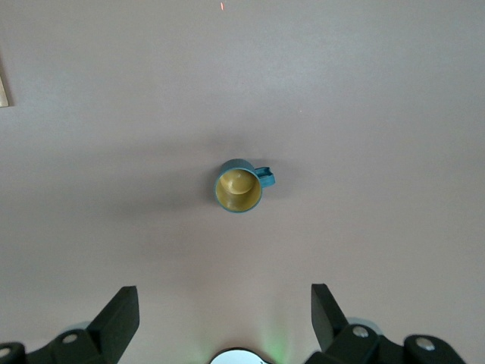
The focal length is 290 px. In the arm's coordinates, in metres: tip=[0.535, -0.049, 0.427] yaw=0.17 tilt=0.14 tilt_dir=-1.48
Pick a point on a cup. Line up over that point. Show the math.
Cup: at (239, 185)
Going straight down, the gripper lands at: (238, 157)
Gap right in the picture ≈ 0.001 m
Gap up in the picture ≈ -0.053 m
Picture right, in the arm's axes = (cos(yaw), sin(yaw)) = (cos(0.17), sin(0.17)) = (0.986, 0.169)
Picture up, in the arm's axes = (-sin(yaw), cos(yaw)) = (-0.169, 0.986)
Move = gap right · picture right + gap up · picture up = 0.001 · (0.986, 0.169) + (-0.053) · (-0.169, 0.986) = (0.010, -0.052) m
Goal = tip + move = (0.535, -0.049) + (0.010, -0.052) = (0.545, -0.101) m
Distance to move = √(0.010² + (-0.052)²) = 0.053 m
Lined up already (within 0.02 m)? 0.053 ≥ 0.02, so no
